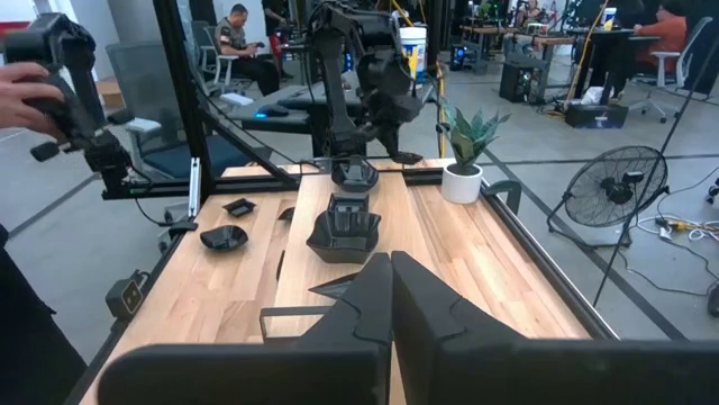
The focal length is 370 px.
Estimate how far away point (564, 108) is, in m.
4.350
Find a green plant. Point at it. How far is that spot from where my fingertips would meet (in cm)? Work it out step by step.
Where the fingertips would meet: pixel (392, 267), depth ≈ 10.9 cm
Green plant: pixel (470, 136), depth ≈ 82.4 cm
Forward = object depth − fingertip depth = 82.4 − 10.9 = 71.5 cm
Right of the fingertips ≈ 24.6 cm
Down from the fingertips ≈ -17.5 cm
Total distance = √(forward² + right² + down²) = √(71.5² + 24.6² + (-17.5)²) = 77.6 cm
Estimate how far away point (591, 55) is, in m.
3.956
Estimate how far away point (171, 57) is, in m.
0.793
